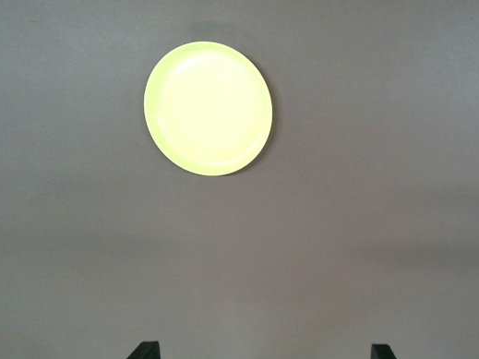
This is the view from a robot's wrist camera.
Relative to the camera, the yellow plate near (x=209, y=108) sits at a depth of 0.52 m.
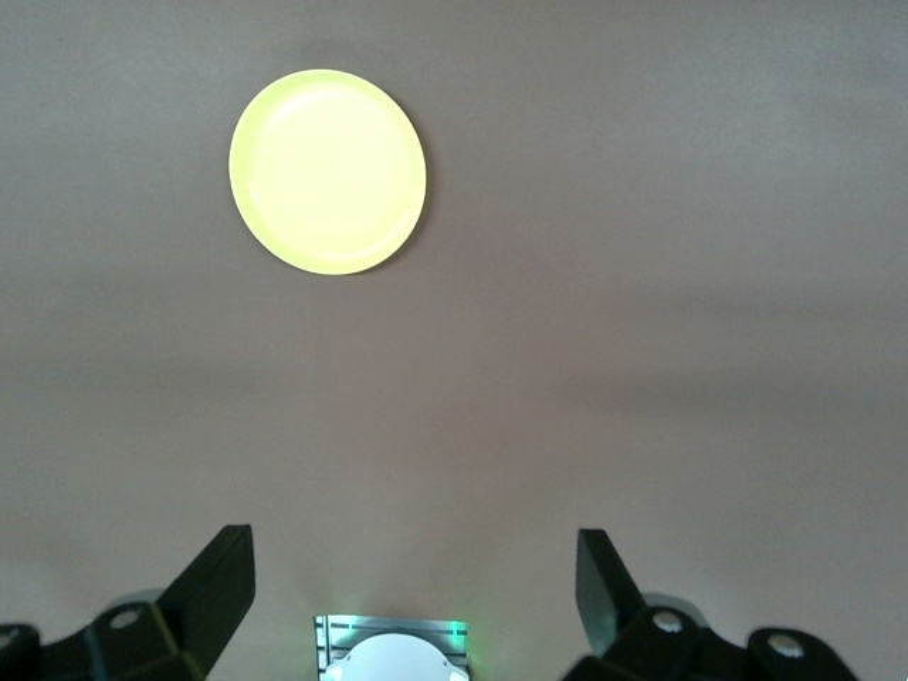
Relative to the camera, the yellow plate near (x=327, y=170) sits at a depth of 0.52 m.
